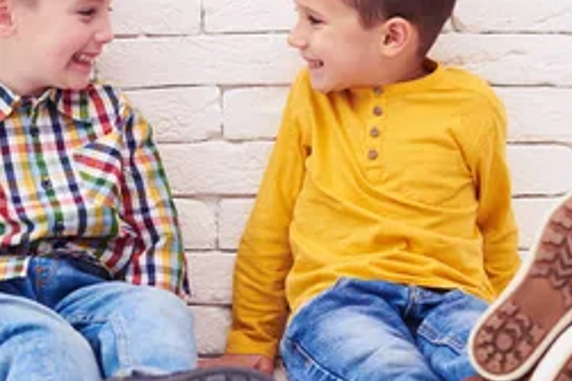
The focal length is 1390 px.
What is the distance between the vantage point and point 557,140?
239 centimetres

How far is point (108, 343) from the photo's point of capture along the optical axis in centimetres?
207

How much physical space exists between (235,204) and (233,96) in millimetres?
184

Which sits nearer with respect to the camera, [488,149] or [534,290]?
[534,290]

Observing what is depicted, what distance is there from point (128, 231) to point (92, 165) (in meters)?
0.13

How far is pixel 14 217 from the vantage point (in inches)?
85.8

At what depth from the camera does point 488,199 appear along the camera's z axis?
2.28 meters

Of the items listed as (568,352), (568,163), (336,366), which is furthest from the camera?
(568,163)

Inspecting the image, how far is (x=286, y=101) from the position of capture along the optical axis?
2.36 m

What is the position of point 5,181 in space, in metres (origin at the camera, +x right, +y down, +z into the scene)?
(-0.44, -0.01, 2.19)

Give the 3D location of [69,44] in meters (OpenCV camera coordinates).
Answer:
(-0.34, -0.23, 2.13)

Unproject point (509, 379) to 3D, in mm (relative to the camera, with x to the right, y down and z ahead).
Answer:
(261, 221, 1681)

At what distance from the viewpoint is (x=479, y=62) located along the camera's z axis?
92.8 inches

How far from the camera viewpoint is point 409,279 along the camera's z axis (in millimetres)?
2174

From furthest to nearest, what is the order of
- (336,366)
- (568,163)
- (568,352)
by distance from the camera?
(568,163), (336,366), (568,352)

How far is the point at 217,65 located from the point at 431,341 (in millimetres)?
598

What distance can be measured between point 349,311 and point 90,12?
0.61m

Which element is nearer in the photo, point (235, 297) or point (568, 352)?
point (568, 352)

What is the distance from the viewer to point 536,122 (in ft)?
7.82

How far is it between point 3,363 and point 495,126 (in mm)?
852

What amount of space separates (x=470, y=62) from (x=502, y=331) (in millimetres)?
775

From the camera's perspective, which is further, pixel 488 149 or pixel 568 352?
pixel 488 149

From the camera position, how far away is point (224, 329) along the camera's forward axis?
2.42 meters
